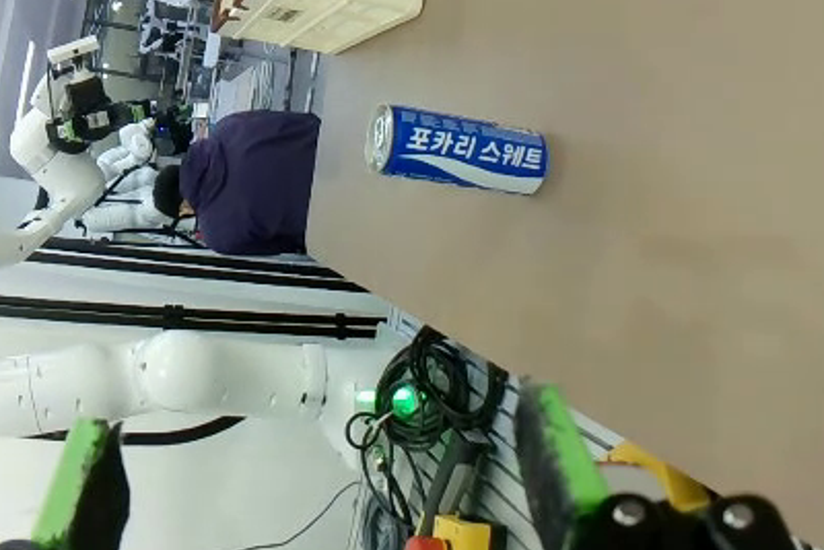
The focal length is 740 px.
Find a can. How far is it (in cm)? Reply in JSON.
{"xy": [460, 151], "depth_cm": 53.8}
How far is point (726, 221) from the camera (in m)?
0.36
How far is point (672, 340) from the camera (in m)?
0.39
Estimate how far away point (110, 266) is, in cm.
182.5
